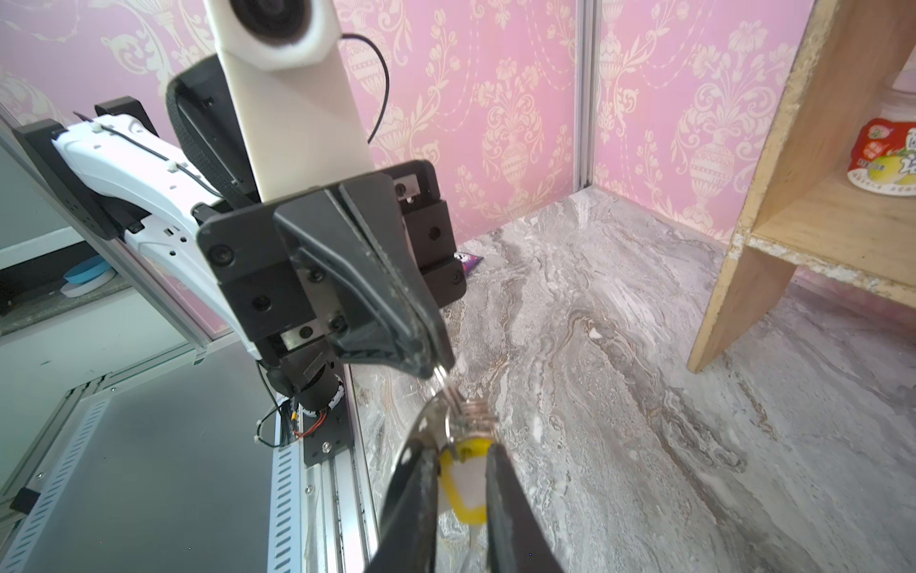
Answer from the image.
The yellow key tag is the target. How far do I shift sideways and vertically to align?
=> 0.002m to the right, 0.007m down.
